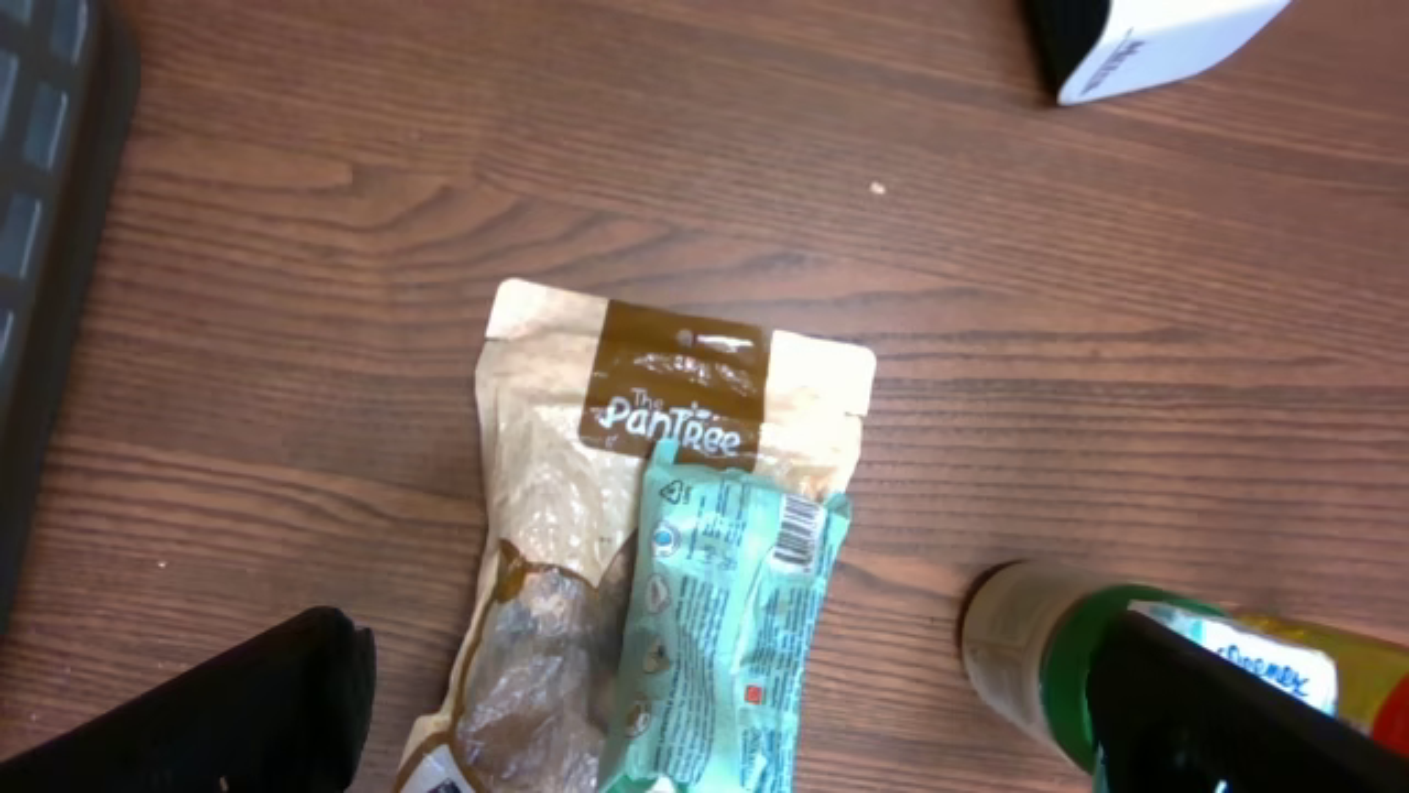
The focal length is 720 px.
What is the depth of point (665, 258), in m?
0.299
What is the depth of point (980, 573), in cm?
30.4
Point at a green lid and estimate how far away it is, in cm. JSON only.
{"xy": [1073, 642], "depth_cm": 22.2}
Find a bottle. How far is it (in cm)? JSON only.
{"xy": [1044, 606], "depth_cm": 24.7}
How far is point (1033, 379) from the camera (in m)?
0.313
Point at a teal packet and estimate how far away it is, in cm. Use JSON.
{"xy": [740, 540], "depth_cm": 25.2}
